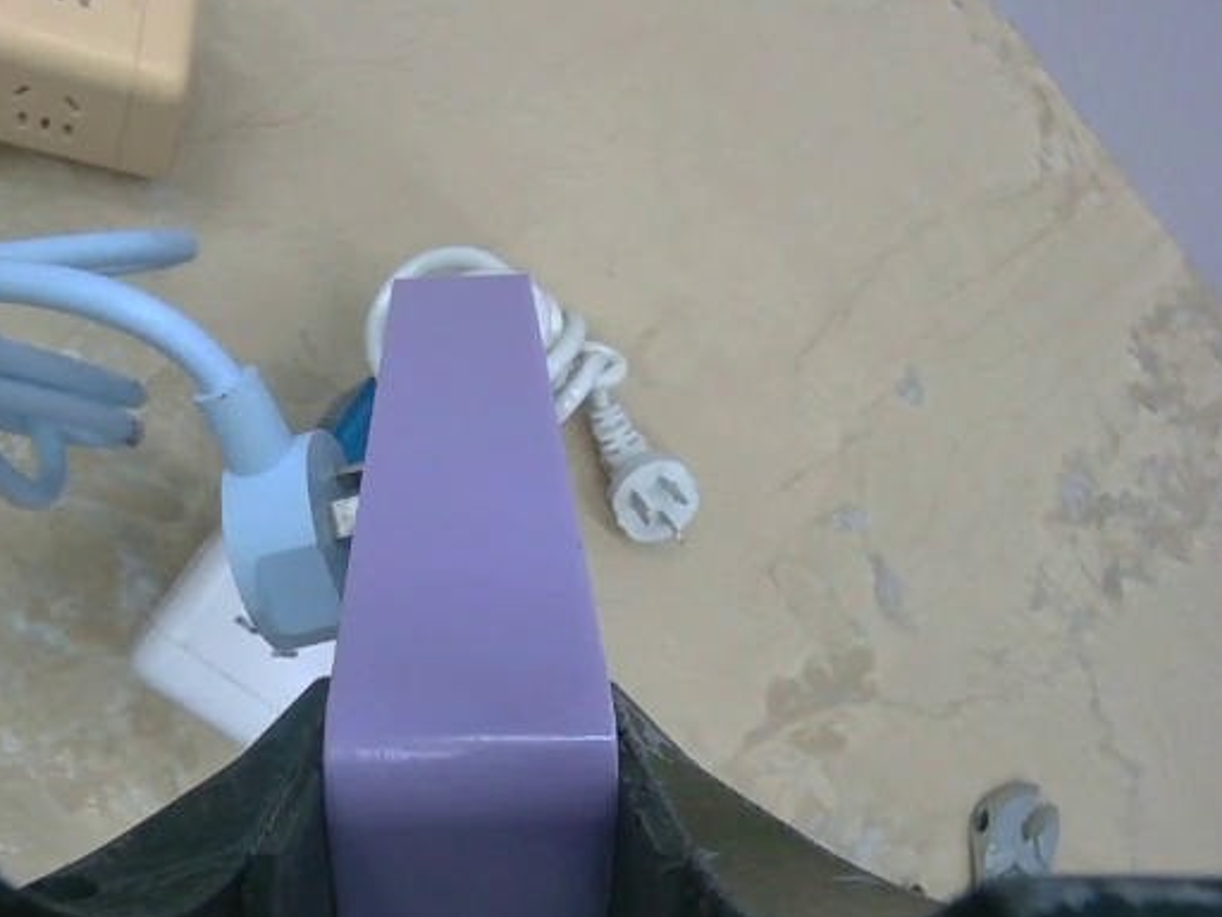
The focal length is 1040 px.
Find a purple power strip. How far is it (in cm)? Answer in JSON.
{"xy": [473, 727], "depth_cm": 10.8}
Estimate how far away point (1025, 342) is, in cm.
49.4
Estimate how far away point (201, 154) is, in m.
0.362
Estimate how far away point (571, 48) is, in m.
0.414
